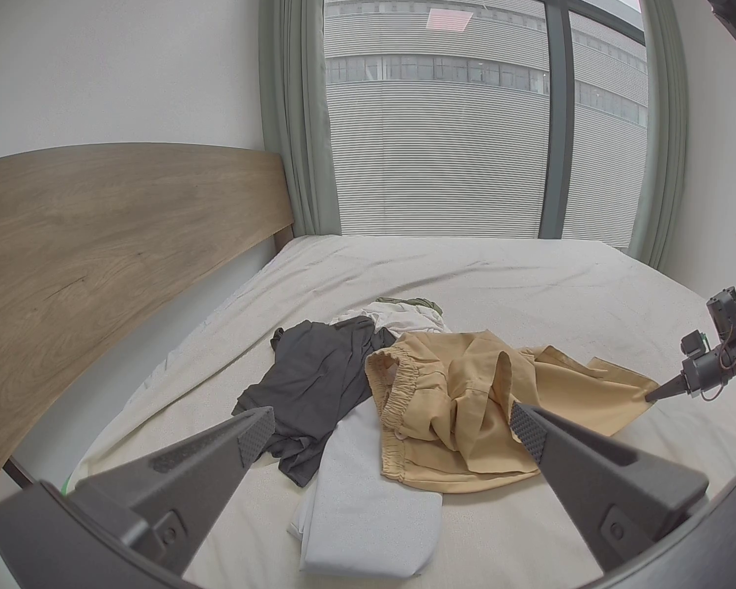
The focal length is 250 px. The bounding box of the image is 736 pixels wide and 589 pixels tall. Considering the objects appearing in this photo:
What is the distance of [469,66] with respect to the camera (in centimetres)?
105.7

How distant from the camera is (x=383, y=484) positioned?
0.884 ft

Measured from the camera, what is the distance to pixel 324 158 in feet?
3.983

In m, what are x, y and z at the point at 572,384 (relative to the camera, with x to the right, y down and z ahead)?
(0.320, 0.148, 0.318)

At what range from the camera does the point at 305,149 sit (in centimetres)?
118.9

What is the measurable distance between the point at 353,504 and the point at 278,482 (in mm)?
107

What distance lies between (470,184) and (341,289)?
110.2 cm

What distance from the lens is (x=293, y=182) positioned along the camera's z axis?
1.283 metres

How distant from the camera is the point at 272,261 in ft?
3.444

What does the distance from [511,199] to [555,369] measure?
55.30 inches

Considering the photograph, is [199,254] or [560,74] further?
[560,74]

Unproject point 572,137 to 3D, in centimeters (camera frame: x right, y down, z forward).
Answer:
(119.1, -91.7, 105.3)

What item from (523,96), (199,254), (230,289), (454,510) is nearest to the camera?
(454,510)

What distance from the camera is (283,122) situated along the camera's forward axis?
1.125 m

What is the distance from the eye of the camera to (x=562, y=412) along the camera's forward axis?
298 mm

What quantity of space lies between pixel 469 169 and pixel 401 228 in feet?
1.785

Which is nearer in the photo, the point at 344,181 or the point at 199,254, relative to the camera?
the point at 199,254

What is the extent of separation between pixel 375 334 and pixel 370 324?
32mm

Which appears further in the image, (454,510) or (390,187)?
(390,187)

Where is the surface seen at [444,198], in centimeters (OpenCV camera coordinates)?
(45.5, -57.0, 141.3)

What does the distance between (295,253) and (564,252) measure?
1320 millimetres

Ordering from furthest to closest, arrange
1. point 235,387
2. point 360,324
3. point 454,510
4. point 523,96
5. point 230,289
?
point 523,96
point 230,289
point 360,324
point 235,387
point 454,510

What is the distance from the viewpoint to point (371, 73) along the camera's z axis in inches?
44.69
